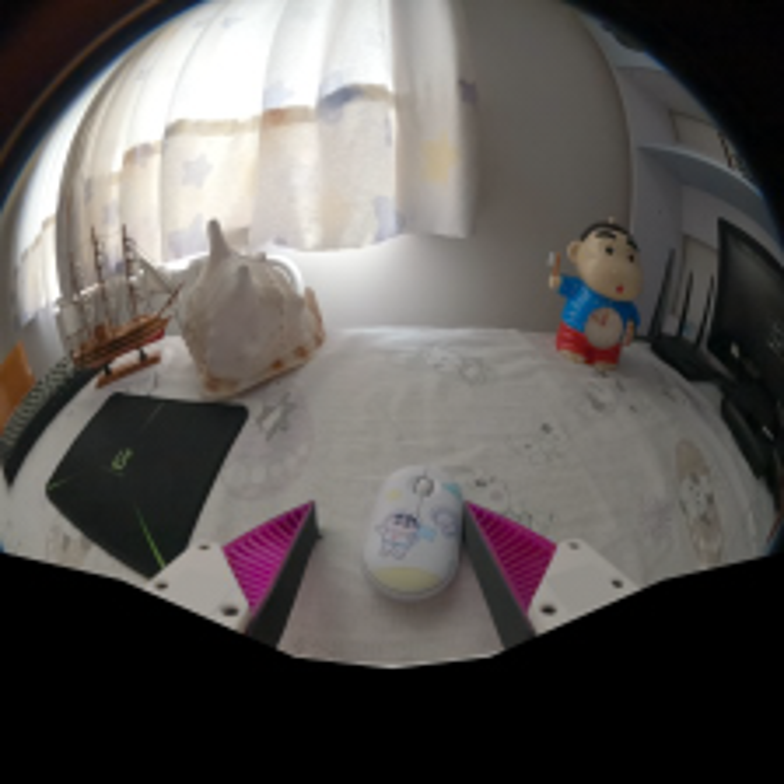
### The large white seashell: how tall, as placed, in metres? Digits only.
0.137

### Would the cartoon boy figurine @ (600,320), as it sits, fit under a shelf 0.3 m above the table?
Yes.

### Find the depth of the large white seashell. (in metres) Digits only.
0.283

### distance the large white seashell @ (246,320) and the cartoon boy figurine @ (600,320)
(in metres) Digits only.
0.456

